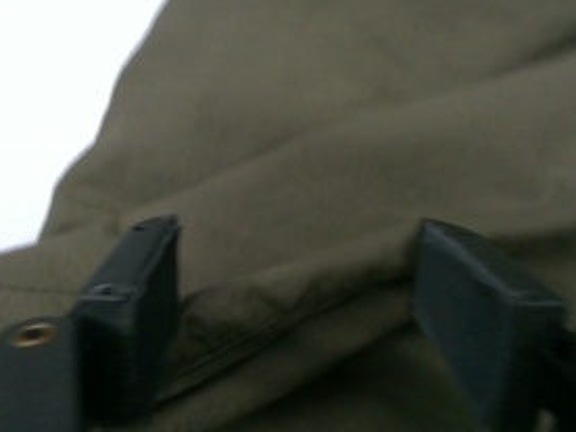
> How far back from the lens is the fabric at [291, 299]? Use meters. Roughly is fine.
0.13 m
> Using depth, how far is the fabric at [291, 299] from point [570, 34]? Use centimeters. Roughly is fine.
16 cm
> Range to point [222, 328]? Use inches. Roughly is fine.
5 in
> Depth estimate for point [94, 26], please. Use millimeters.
224 mm
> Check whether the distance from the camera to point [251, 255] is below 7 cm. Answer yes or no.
no
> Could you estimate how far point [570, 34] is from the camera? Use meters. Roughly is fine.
0.19 m
